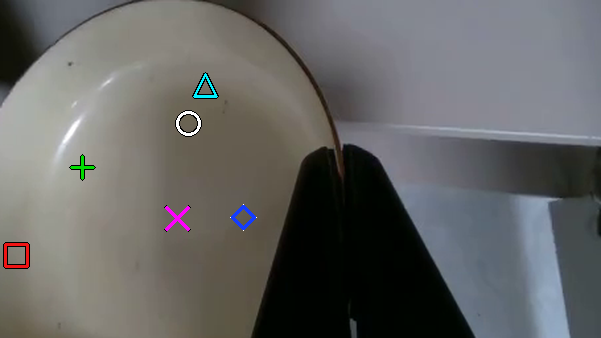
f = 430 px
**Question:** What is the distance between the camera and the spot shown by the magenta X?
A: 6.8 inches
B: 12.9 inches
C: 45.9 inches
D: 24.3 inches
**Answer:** A

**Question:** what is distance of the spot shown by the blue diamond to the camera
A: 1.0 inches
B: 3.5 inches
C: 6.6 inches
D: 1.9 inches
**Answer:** C

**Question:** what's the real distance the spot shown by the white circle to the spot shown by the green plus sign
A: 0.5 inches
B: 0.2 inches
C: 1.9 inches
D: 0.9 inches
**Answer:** C

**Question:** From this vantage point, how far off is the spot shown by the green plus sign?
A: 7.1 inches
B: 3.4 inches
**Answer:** A

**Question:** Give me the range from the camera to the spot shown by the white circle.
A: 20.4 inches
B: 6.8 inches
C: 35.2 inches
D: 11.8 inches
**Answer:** B

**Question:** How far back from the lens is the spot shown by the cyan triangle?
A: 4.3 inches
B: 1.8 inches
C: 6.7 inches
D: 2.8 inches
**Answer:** C

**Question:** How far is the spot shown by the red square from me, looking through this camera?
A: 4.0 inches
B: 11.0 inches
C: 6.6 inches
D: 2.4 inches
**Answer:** C

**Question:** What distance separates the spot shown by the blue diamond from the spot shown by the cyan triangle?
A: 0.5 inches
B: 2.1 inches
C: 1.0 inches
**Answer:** B

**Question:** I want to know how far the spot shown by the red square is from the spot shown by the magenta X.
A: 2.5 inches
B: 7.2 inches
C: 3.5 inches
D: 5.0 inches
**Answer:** A

